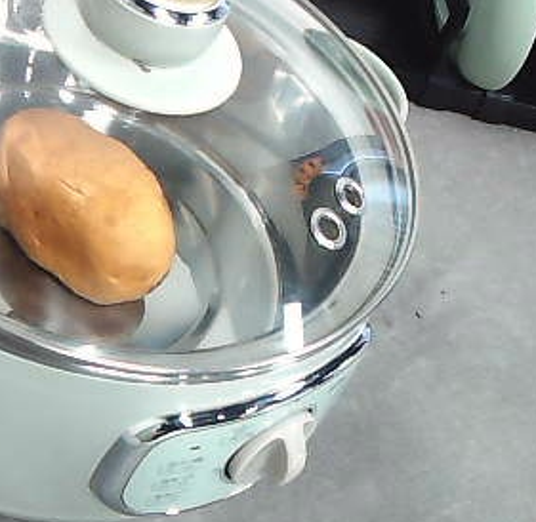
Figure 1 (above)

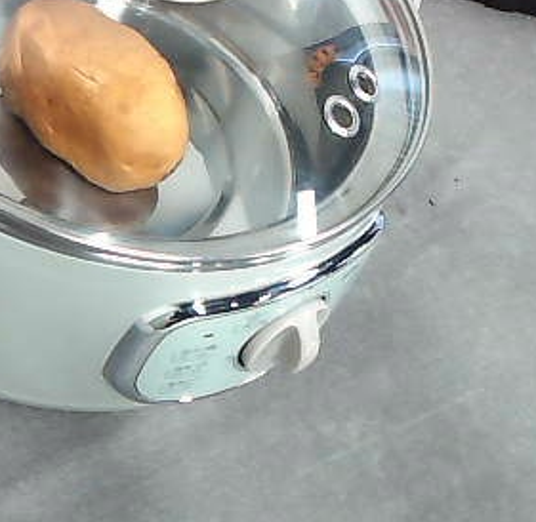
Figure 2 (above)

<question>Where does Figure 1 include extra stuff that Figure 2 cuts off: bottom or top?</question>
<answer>Top.</answer>
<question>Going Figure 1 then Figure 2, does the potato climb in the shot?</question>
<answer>Yes.</answer>
